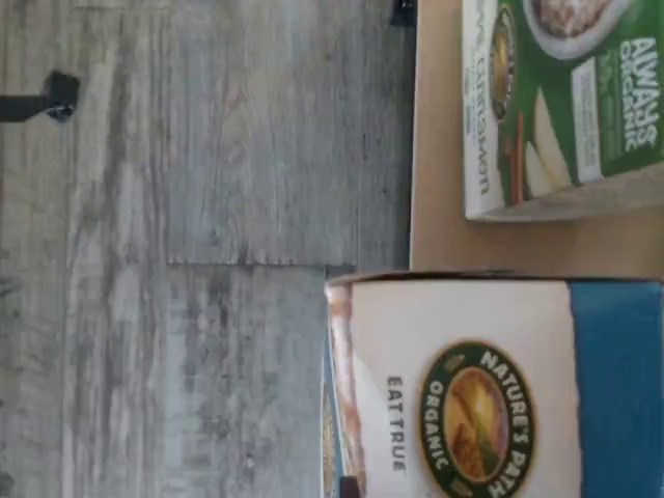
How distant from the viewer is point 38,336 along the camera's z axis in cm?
43.5

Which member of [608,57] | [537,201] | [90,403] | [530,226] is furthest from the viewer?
[90,403]

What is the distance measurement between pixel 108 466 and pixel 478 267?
28.6 cm

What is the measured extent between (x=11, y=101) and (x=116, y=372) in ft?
0.667

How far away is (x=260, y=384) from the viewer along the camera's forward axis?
1.430 feet

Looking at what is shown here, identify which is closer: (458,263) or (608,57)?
(608,57)

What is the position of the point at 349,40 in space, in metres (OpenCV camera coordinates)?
(0.006, -0.155, 0.444)

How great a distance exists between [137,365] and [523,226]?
27.3cm

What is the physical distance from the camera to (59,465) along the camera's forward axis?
1.421ft

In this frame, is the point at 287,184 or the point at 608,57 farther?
the point at 287,184

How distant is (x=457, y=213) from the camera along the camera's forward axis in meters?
0.361

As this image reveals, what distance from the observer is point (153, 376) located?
0.435 metres

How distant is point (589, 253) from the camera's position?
36.1 cm

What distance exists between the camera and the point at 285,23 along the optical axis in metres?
0.443

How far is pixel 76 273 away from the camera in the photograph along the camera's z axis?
0.436 m

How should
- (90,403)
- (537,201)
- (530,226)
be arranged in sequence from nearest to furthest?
(537,201), (530,226), (90,403)

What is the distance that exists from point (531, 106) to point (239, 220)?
245 mm

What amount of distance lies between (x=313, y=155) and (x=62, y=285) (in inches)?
7.73

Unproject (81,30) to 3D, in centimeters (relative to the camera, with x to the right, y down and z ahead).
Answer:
(-18.2, -16.1, 44.2)

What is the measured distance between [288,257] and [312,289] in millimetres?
28

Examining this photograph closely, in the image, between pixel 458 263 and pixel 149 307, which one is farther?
pixel 149 307

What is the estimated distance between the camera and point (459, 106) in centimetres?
36.1

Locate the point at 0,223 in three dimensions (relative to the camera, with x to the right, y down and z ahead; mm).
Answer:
(-236, -26, 437)
